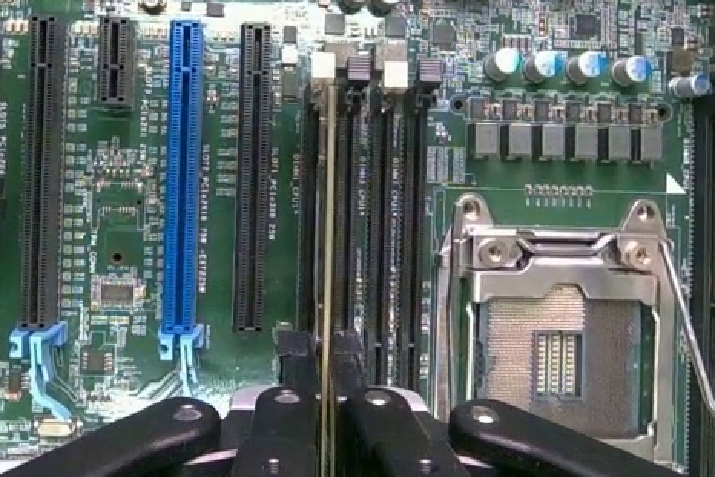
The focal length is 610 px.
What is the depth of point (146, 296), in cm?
18.2
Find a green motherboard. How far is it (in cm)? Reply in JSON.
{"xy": [141, 213], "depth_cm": 18.2}
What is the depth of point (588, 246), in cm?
18.6
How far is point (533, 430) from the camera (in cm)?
9.4
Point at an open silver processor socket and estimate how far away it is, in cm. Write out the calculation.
Location: (556, 338)
Edge pixels: (438, 323), (675, 332)
Size in the image = √((675 - 438)² + (332 - 323)²) = 237 px
True size ≈ 7.6 cm
Depth = focal length × true size / size in the image = 610 × 7.6 / 237 = 19.6 cm
